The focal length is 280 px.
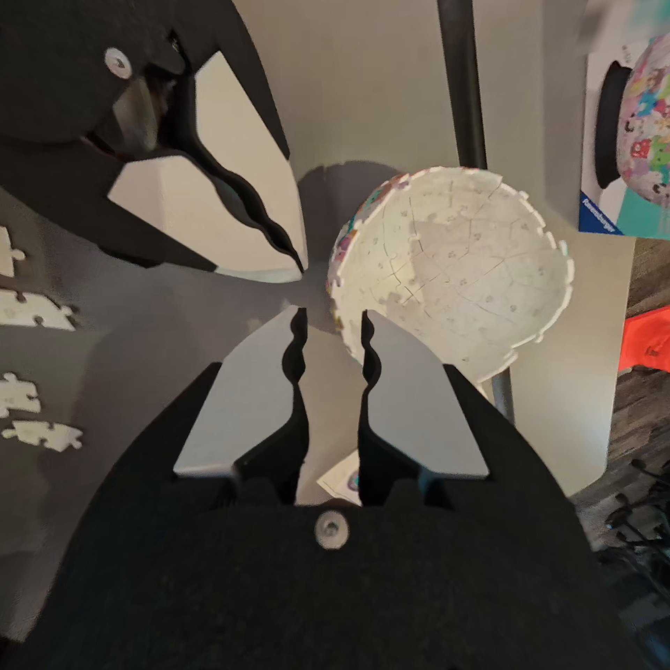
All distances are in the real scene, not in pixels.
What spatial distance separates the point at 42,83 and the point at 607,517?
11.394 ft

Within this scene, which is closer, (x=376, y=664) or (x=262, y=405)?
(x=376, y=664)

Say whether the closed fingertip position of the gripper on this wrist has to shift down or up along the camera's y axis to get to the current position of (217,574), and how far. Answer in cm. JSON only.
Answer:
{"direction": "down", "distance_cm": 4.7}

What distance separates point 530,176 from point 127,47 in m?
0.273

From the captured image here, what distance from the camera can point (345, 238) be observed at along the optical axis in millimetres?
142

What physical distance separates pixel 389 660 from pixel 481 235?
199 mm

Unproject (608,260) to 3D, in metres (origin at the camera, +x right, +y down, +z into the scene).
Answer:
(0.283, -0.077, 0.291)

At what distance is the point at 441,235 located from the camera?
0.648ft

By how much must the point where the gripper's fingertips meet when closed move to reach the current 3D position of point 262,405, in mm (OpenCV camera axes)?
(-19, 30, -66)

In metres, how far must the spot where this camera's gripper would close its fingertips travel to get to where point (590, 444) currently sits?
0.519

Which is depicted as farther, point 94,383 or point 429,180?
point 94,383

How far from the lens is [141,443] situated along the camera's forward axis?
0.067m

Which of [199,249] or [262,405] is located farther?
[199,249]

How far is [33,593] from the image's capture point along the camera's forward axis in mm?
274

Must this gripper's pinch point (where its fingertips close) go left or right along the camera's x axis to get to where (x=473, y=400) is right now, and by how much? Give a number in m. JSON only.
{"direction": "right", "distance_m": 0.040}

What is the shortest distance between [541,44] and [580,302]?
23.4 centimetres

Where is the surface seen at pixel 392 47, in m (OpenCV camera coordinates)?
(0.036, -0.179, 0.175)

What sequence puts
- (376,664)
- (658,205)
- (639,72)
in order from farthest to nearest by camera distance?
(658,205), (639,72), (376,664)

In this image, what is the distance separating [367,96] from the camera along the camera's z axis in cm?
18.2

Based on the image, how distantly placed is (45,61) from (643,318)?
6.481 feet

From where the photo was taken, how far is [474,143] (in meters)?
0.210

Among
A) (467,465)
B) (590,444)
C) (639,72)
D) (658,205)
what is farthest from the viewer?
(590,444)

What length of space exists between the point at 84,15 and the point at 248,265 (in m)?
0.078

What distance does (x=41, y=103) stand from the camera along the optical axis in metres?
0.069

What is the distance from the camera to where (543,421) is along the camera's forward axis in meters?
0.376

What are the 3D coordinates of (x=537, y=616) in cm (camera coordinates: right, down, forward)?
(2.9, 4.0, 4.0)

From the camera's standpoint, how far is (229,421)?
73 mm
